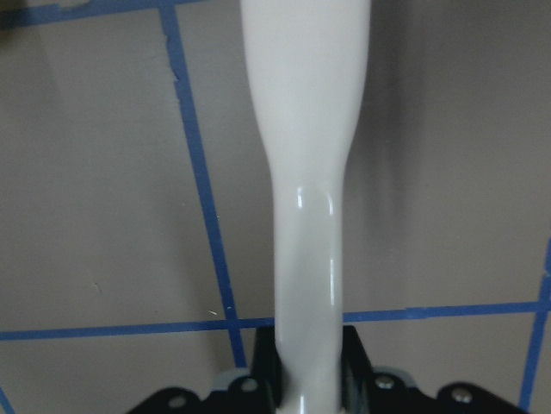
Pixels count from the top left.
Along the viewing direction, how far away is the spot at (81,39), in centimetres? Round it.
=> 23 cm
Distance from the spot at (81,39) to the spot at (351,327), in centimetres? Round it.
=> 22 cm
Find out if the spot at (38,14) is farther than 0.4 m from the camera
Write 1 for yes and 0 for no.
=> 0
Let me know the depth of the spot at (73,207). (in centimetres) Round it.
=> 28 cm
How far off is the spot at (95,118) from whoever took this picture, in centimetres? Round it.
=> 25 cm
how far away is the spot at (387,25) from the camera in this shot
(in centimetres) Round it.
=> 22 cm
